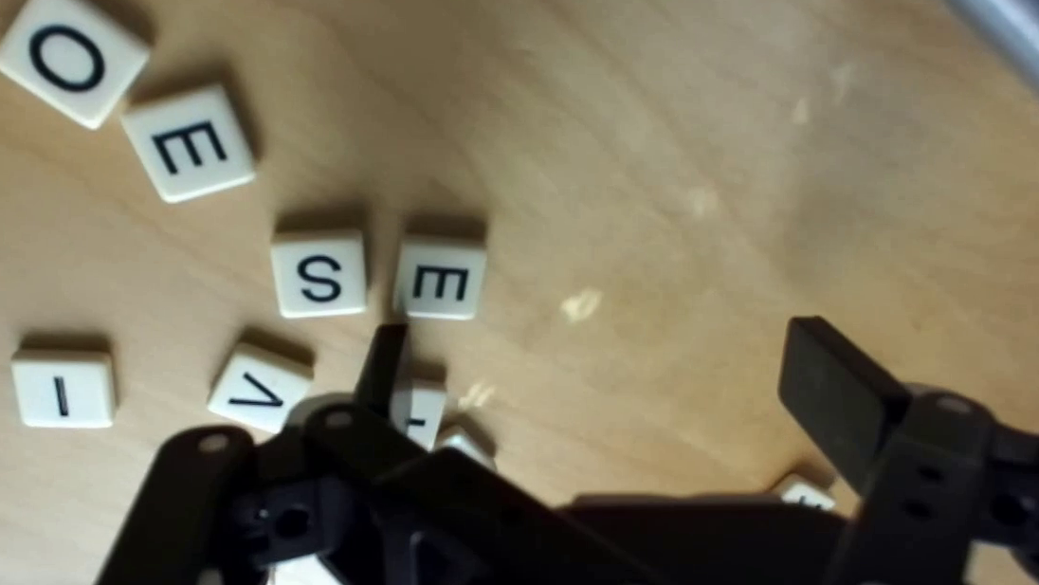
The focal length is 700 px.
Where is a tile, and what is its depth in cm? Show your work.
Location: (67, 52)
Endpoints: (41, 98), (100, 11)
Size in pixels = sqrt((100 - 41)^2 + (98 - 11)^2) = 105 px
Real size ≈ 1.8 cm
Distance = focal length * real size / size in pixels = 700 * 1.8 / 105 = 12.0 cm
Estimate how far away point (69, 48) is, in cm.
11.5
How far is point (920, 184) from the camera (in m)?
0.158
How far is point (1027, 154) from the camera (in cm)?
15.8
